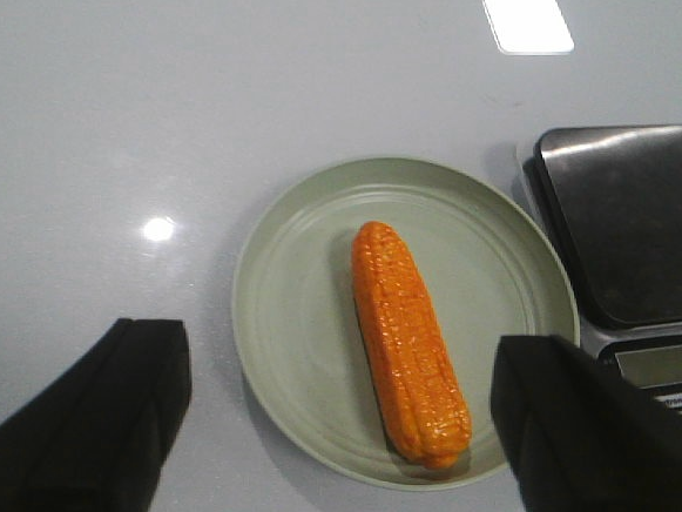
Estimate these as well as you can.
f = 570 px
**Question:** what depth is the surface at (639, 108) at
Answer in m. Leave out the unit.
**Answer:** 0.461

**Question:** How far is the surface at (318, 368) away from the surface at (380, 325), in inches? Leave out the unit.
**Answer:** 1.8

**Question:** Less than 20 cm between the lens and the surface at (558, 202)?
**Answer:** No.

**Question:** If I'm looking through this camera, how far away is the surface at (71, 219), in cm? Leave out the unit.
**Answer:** 34.7

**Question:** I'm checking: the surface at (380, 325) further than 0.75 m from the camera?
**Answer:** No.

